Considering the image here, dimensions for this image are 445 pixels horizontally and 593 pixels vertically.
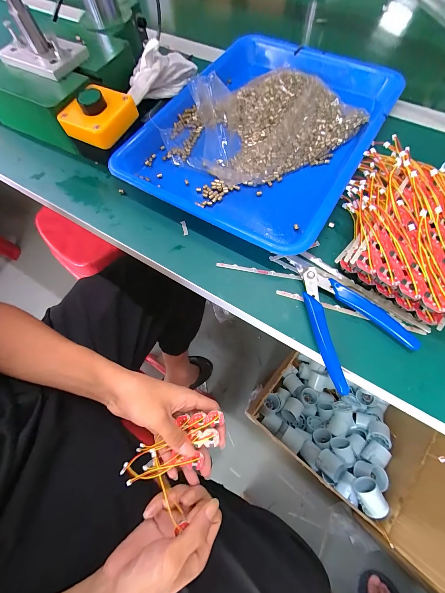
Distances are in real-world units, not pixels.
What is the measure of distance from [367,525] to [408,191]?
36.02 inches

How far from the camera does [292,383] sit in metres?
0.83

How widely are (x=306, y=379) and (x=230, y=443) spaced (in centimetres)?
34.2

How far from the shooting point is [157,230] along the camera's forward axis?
26.8cm

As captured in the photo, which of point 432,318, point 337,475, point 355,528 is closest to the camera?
point 432,318

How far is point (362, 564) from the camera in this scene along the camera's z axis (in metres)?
0.68

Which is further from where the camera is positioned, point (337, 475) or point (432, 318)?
point (337, 475)

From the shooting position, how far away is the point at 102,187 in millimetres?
302

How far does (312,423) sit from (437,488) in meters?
0.32

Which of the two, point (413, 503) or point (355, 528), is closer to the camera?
point (413, 503)

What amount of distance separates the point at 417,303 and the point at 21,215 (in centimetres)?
193.2

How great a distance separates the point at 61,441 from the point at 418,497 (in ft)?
2.22

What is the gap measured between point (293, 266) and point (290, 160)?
0.468ft

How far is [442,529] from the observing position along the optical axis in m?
0.44

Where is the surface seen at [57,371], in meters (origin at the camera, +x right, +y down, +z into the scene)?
(-0.193, 0.088, 0.284)

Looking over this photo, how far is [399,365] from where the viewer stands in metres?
0.20

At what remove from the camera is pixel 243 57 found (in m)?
0.37

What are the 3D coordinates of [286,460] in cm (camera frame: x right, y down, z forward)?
(20.8, 53.1, 78.2)

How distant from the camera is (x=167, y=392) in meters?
0.28

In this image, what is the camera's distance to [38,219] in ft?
2.08

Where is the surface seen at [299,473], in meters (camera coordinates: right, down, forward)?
(0.244, 0.561, 0.765)

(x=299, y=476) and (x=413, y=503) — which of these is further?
(x=299, y=476)

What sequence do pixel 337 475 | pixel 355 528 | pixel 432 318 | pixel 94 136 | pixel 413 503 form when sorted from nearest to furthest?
pixel 432 318, pixel 94 136, pixel 413 503, pixel 337 475, pixel 355 528
